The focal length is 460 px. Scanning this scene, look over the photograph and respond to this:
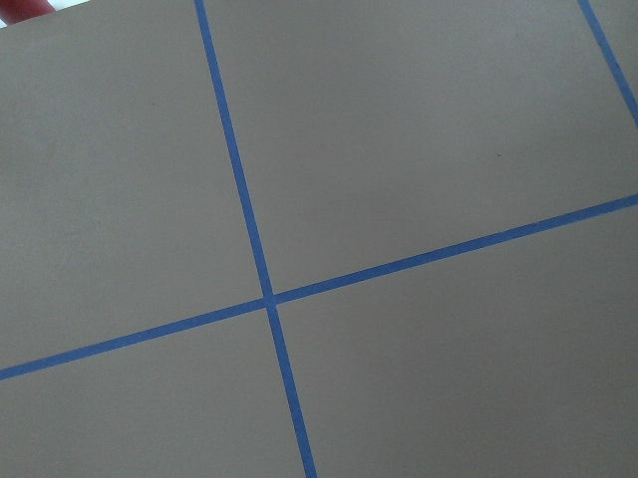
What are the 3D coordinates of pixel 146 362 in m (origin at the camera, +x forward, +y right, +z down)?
(0.450, -0.168, 0.118)

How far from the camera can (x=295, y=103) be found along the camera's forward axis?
49.4cm

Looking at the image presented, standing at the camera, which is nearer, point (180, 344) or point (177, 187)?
point (180, 344)

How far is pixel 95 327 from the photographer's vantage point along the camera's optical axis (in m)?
0.462

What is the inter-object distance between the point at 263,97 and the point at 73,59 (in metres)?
0.231

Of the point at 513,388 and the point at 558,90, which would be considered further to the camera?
the point at 558,90

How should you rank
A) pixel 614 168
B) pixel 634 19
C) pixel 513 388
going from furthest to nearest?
pixel 634 19
pixel 614 168
pixel 513 388

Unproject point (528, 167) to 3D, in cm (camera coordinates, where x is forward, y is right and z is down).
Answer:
(45.8, 20.7, -7.3)

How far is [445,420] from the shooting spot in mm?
416

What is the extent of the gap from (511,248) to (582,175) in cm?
10.2

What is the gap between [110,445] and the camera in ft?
1.433

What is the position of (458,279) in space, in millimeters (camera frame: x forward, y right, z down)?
(441, 132, 36)

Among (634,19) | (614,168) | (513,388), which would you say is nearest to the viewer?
(513,388)

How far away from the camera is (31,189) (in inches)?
19.68

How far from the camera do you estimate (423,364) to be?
1.404 ft

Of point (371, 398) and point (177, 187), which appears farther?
point (177, 187)

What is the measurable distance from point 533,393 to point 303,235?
0.257 meters

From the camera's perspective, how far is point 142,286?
18.38 inches

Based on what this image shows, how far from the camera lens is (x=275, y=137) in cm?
48.8

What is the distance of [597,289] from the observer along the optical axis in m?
0.428

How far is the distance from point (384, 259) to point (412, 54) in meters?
0.225

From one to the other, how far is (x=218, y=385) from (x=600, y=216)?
39.8 centimetres

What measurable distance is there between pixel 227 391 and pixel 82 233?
22.5 centimetres
